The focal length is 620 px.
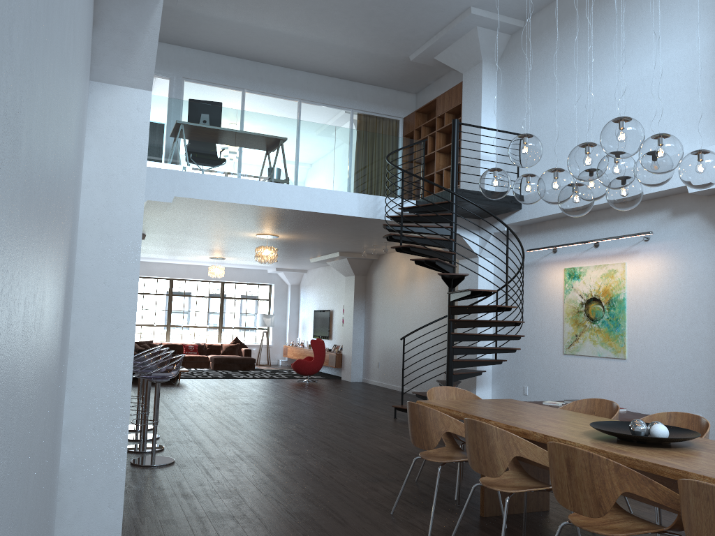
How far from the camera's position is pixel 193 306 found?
19104 mm

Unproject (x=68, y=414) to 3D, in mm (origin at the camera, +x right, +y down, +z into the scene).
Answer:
(-1390, 708, 2982)

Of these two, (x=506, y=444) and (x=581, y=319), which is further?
(x=581, y=319)

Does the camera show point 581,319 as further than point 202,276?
No

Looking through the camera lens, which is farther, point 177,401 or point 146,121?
point 177,401

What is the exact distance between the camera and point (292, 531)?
405cm

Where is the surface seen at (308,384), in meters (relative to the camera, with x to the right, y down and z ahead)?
(-1.10, 2.59, 13.80)

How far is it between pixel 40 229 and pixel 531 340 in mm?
8972

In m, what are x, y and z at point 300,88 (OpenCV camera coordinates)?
(-1.13, -3.56, 12.27)

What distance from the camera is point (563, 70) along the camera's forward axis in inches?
357

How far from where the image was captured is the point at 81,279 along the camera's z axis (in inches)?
120

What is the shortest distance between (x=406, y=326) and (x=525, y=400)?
401 centimetres

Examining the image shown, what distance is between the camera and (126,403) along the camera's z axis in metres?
3.09

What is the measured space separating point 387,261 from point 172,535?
413 inches

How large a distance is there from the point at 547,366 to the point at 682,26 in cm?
470

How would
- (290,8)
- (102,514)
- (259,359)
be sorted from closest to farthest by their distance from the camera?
(102,514)
(290,8)
(259,359)

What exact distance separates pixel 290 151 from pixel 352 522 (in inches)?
236

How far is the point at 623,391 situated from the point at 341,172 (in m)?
4.94

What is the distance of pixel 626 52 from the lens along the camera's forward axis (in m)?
7.98

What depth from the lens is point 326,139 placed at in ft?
30.6

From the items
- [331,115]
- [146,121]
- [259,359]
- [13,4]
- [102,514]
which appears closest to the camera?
[13,4]

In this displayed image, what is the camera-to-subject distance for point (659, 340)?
722 cm

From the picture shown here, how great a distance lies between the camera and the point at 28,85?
0.69 m
